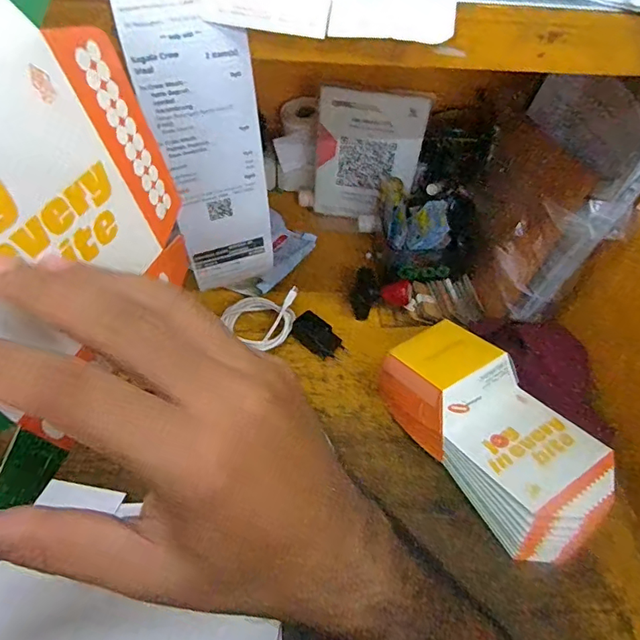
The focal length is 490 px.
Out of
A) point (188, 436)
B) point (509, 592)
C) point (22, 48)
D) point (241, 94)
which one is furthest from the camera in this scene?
point (509, 592)

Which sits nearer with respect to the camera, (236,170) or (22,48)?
(22,48)

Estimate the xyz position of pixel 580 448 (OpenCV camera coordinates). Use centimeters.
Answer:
(24.3, 12.0, 45.8)

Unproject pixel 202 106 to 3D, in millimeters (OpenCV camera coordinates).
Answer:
(-82, -150, 345)

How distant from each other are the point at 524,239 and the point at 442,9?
324 mm

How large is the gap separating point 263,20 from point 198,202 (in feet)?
0.482

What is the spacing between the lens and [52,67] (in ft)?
0.629

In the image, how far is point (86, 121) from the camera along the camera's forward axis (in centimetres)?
20.8

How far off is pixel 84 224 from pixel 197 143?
0.571ft

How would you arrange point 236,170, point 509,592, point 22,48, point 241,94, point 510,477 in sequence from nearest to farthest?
point 22,48
point 241,94
point 236,170
point 510,477
point 509,592

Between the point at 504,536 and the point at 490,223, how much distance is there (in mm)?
367

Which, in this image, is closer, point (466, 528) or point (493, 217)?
point (466, 528)

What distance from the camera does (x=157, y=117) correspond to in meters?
0.339

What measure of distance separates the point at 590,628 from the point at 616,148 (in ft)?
1.516

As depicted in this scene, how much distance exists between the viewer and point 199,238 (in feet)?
1.428

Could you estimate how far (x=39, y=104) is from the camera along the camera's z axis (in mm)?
190

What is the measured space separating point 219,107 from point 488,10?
19.2cm

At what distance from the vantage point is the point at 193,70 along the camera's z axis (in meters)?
0.327

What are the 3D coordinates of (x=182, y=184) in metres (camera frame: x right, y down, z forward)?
(-0.108, -0.106, 0.385)

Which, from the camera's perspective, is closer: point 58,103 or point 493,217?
point 58,103

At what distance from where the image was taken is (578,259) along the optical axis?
1.784ft

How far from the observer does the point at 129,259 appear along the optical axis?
242mm

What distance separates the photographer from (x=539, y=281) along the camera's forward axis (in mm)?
578
